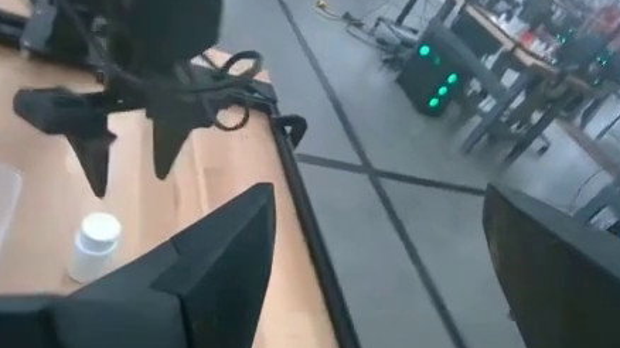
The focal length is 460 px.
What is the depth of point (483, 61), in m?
3.789
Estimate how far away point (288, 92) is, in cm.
303.8
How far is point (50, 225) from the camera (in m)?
0.516
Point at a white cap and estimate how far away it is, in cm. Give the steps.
Position in the image: (99, 227)
Edges: (81, 227), (118, 238)
Span in pixels = √((118 − 81)² + (238 − 227)²) = 39 px
Real span ≈ 3.7 cm
Depth = focal length × real span / span in pixels = 460 × 3.7 / 39 = 43.6 cm
